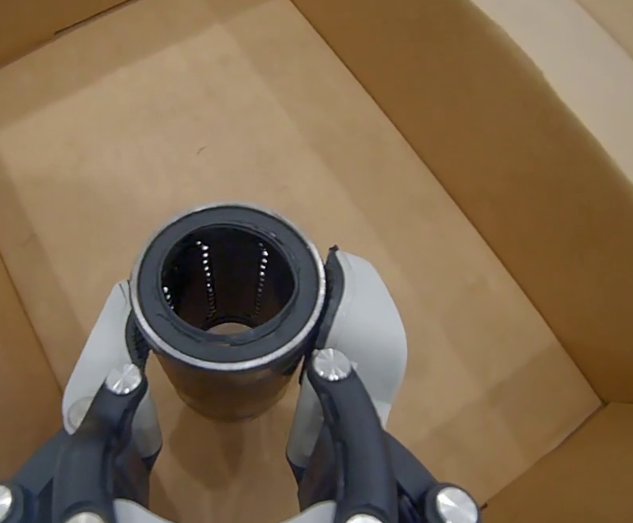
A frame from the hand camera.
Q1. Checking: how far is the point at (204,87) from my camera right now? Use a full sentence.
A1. The point at (204,87) sits 19.5 cm from the camera.

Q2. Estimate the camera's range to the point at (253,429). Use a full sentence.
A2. The scene depth at the point at (253,429) is 15.0 cm.

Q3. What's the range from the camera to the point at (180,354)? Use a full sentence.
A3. From the lens, the point at (180,354) is about 8.6 cm away.

